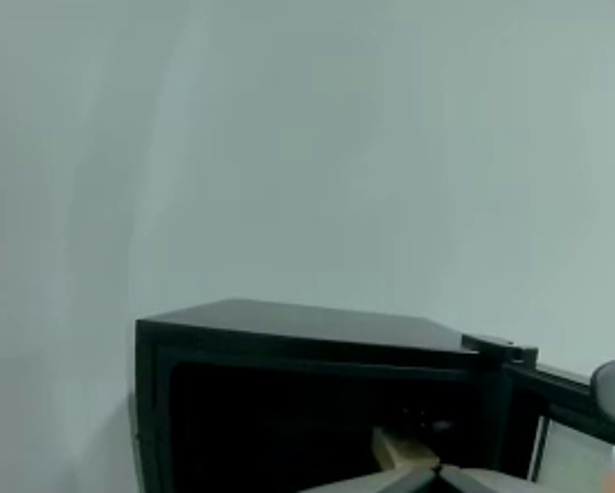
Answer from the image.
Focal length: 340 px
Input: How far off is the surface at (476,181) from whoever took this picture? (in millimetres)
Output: 662 millimetres
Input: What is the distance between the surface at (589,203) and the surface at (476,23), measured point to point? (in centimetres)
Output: 52.6 centimetres
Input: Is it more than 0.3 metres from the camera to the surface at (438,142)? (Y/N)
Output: Y
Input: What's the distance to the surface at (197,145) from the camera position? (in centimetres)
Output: 69.7 centimetres
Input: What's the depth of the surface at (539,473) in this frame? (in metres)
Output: 0.222 metres
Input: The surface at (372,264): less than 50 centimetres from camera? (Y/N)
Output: N
